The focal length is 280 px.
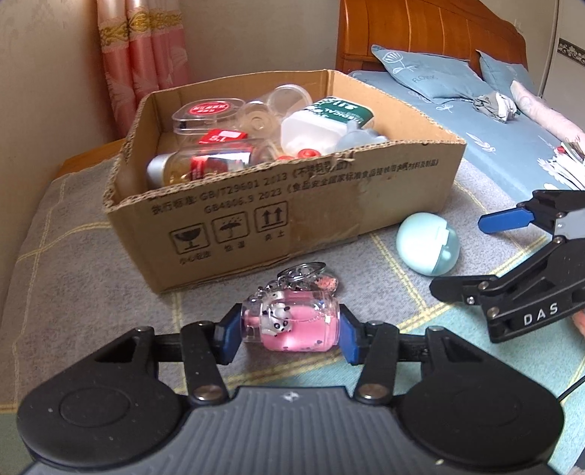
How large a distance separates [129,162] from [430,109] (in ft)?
3.11

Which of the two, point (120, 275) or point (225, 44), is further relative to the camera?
point (225, 44)

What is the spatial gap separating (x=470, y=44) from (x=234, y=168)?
1.84 m

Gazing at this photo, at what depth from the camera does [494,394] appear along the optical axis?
48 mm

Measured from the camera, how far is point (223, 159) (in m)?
0.17

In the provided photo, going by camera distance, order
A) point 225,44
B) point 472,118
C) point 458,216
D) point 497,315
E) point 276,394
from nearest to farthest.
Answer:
1. point 276,394
2. point 497,315
3. point 458,216
4. point 472,118
5. point 225,44

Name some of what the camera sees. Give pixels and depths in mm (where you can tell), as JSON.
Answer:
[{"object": "cardboard box", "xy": [313, 201], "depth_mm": 164}, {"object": "round jar", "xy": [188, 168], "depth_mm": 175}, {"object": "wooden headboard", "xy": [425, 24], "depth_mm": 1023}, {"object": "pink clear keychain jar", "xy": [294, 324]}]

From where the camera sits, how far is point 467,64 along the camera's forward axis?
1151 millimetres

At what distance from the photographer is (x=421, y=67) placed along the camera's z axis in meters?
0.99

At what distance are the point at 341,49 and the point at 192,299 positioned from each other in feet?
4.31

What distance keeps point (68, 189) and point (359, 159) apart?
0.32 metres

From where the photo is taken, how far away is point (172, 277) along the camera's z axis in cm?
16.3

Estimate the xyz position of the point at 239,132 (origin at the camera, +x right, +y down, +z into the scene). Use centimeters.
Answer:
(-4.7, -9.3, 23.2)

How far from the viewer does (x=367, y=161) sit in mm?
158

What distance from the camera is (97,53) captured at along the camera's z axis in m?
0.43

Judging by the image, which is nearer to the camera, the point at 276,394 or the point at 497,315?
the point at 276,394

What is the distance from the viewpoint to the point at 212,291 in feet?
0.58

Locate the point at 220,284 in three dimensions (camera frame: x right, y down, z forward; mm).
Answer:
(-48, 31, 180)
